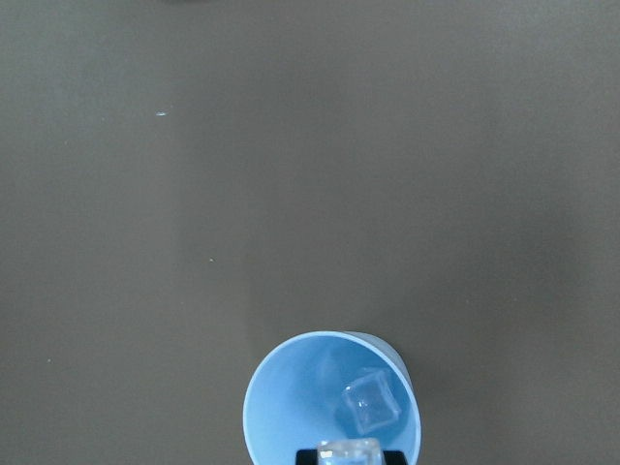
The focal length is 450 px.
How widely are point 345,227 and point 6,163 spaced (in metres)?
0.29

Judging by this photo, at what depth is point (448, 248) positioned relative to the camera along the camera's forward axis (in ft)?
0.86

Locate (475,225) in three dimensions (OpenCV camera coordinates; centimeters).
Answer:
(9.4, -0.4, 25.8)

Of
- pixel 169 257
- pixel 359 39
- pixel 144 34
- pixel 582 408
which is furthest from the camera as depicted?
pixel 144 34

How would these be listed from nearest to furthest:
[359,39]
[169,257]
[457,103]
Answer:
[457,103] → [359,39] → [169,257]

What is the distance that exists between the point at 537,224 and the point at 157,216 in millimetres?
246

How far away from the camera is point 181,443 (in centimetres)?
29.6

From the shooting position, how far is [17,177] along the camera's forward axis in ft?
1.19

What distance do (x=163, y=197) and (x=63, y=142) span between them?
105mm

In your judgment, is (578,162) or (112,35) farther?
(112,35)

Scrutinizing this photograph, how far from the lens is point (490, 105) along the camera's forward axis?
262 millimetres

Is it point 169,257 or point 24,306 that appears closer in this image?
point 169,257

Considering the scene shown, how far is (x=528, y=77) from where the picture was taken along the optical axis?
0.846 ft

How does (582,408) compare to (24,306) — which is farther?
(24,306)

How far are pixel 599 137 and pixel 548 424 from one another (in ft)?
0.52

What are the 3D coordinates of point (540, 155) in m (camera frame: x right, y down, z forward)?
(0.129, -0.043, 0.252)

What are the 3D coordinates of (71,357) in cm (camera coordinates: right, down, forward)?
(-17.7, 9.3, 32.9)

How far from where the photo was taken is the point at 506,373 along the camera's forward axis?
0.24 meters

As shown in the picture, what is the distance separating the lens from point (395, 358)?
21.6 cm

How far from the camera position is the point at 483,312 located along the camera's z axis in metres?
0.25

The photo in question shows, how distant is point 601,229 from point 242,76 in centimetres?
24.1

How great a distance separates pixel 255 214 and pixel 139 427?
0.546ft

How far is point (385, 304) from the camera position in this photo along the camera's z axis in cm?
26.8
